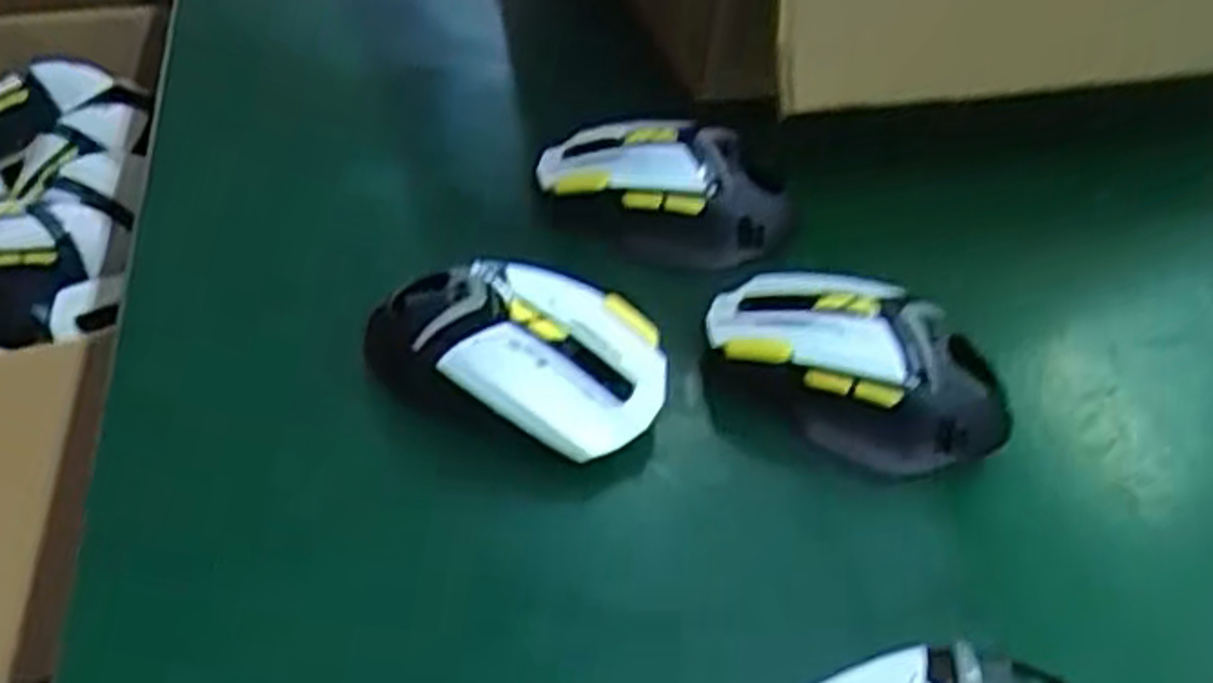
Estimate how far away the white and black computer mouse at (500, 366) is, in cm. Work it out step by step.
Opposite edges: (377, 305), (660, 412)
Physical size: about 11.6 cm
Apparent size = sqrt((660 - 377)^2 + (412 - 305)^2) = 303 px
Focal length: about 1060 px
Distance from the camera = focal length * physical size / apparent size = 1060 * 11.6 / 303 = 40.6 cm
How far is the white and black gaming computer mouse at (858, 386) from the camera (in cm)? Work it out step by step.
Opposite edges: (713, 298), (1005, 443)
Physical size: about 12.5 cm
Apparent size = sqrt((1005 - 713)^2 + (443 - 298)^2) = 326 px
Distance from the camera = focal length * physical size / apparent size = 1060 * 12.5 / 326 = 40.6 cm
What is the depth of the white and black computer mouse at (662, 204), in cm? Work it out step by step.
Opposite edges: (533, 177), (790, 206)
Physical size: about 11.8 cm
Apparent size = sqrt((790 - 533)^2 + (206 - 177)^2) = 259 px
Distance from the camera = focal length * physical size / apparent size = 1060 * 11.8 / 259 = 48.3 cm
